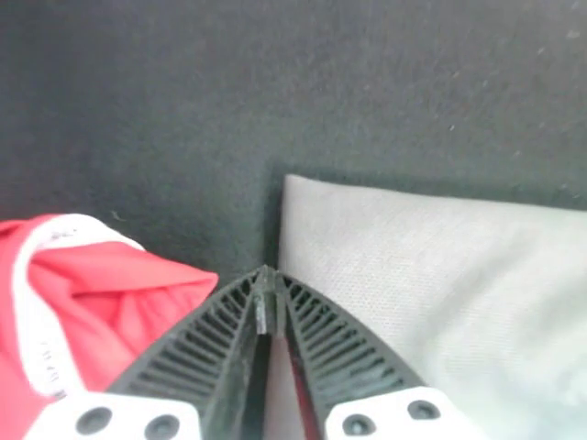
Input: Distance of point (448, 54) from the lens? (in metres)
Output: 0.180 metres
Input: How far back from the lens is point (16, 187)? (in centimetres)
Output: 14.7 centimetres
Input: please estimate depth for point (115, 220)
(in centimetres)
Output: 15.0 centimetres
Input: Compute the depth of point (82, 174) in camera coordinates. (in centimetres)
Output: 15.1 centimetres
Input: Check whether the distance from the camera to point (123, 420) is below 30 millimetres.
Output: nope
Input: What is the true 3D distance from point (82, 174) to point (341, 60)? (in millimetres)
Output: 110 millimetres
